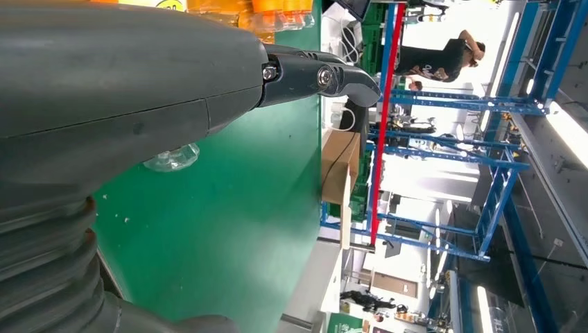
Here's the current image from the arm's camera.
depth at point [246, 23] (inches): 18.6
